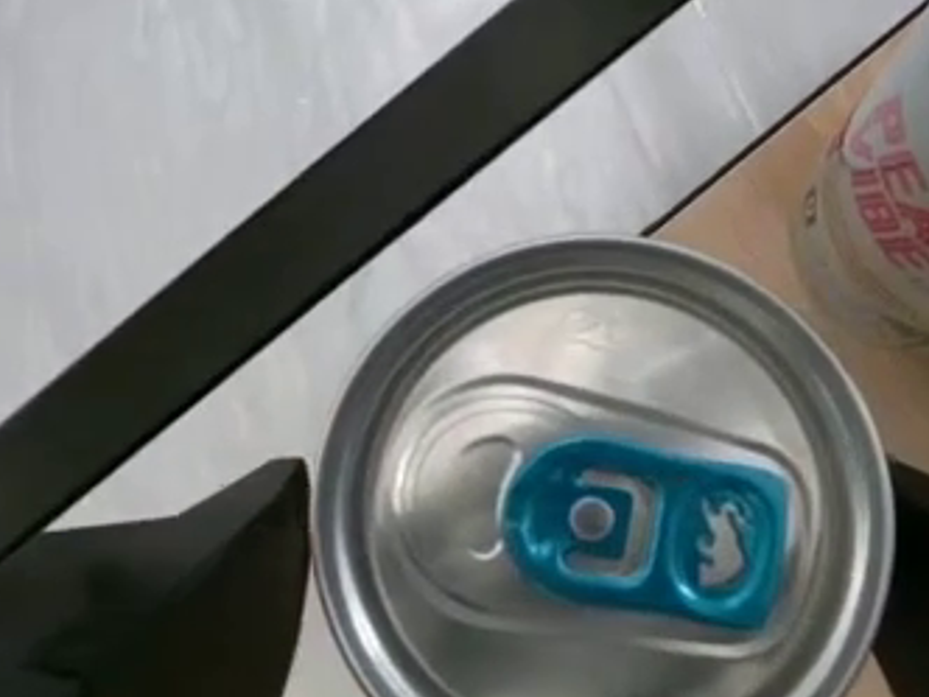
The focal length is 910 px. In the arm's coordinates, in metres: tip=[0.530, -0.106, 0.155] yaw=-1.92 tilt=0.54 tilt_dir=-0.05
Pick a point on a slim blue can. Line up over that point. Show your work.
Slim blue can: pixel (608, 533)
Going straight down, the gripper lands at: (574, 520)
Offset right in the image: about 0.005 m
Offset up in the image: about -0.001 m
Image right, in the arm's axes = (cos(yaw), sin(yaw)) = (cos(-1.92), sin(-1.92)) = (-0.342, -0.940)
Image up, in the arm's axes = (-sin(yaw), cos(yaw)) = (0.940, -0.342)
Move = offset right * image right + offset up * image up = 0.005 * (-0.342, -0.940) + (-0.001) * (0.940, -0.342) = (-0.003, -0.004) m
New position = tip + move = (0.530, -0.106) + (-0.003, -0.004) = (0.527, -0.110) m
Distance to move = sqrt((-0.003)^2 + (-0.004)^2) = 0.005 m
Lined up before the move (within 0.02 m)? 0.005 < 0.02, so yes
